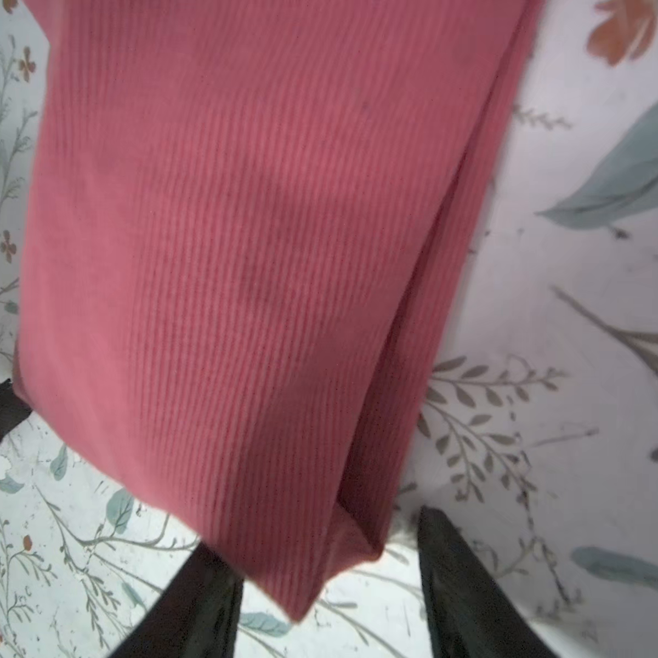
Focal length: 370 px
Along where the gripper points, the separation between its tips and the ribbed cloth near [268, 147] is 1.6 centimeters.
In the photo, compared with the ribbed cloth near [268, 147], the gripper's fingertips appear lower.
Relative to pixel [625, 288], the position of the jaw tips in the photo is lower.
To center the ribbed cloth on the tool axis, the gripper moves 1.1 centimeters to the left and 8.3 centimeters up.
